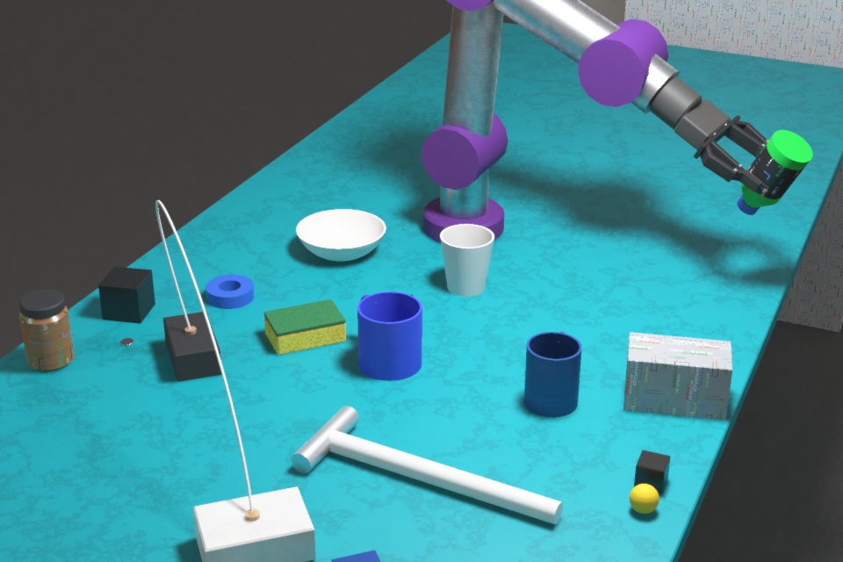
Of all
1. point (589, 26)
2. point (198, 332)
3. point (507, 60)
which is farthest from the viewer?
point (507, 60)

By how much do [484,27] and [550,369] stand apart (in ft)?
1.814

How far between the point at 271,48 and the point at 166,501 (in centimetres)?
365.9

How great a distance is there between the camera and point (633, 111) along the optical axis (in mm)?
2528

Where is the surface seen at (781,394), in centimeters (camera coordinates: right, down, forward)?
(78.9, 24.9, 287.7)

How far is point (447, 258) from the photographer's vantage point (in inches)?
73.21

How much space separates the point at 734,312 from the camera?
1.844m

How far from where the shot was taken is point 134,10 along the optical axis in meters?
5.365

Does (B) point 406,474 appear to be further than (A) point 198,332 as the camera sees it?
No

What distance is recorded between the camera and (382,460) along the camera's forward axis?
4.937 ft

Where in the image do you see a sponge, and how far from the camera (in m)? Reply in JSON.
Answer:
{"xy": [305, 327], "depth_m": 1.736}

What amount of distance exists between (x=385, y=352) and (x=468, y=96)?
459 mm

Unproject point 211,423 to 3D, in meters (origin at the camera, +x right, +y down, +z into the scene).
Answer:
(-0.256, 0.174, 1.600)

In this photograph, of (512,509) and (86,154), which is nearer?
(512,509)

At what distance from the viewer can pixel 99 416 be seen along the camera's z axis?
161.2 centimetres

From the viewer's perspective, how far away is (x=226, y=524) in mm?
1364

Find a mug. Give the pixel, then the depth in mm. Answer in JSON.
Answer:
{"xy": [552, 374], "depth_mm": 1584}

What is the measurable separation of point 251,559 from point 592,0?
13.418ft

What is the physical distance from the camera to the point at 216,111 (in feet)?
14.313
